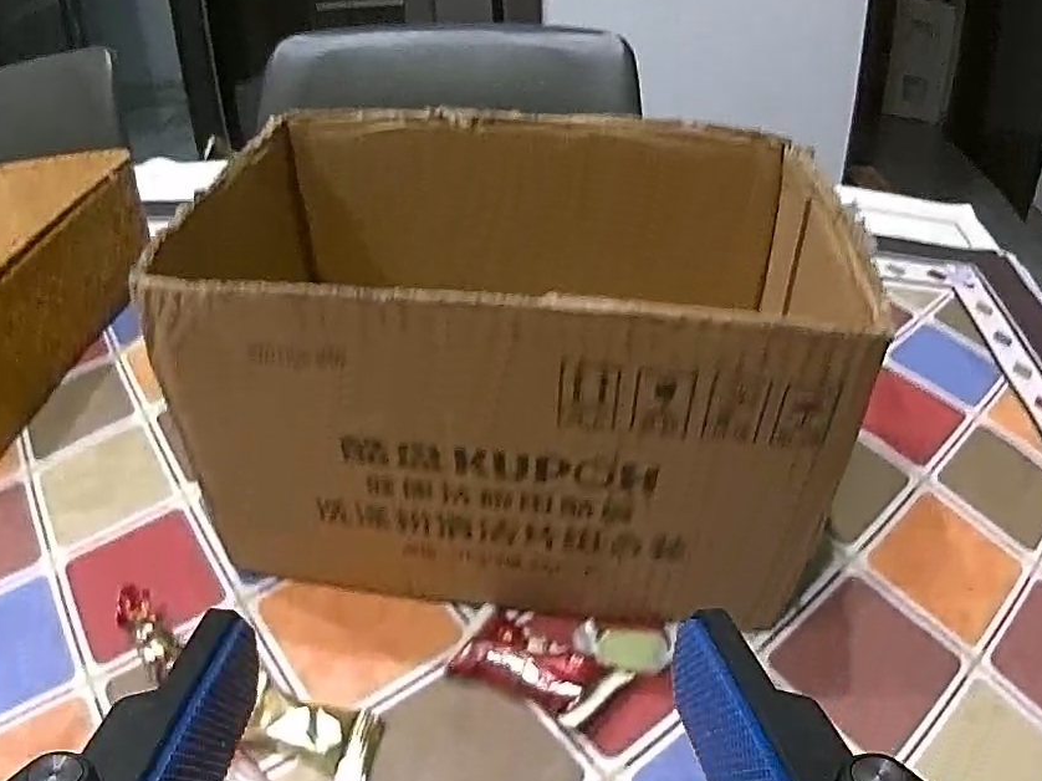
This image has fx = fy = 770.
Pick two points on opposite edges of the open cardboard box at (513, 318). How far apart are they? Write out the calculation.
True size ≈ 20.2 cm
Edge pixels: (494, 605), (528, 115)
Apparent size = √((528 − 494)² + (605 − 115)²) = 491 px
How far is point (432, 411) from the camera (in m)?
0.229
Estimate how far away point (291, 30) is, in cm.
312.8
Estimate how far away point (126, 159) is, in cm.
47.8
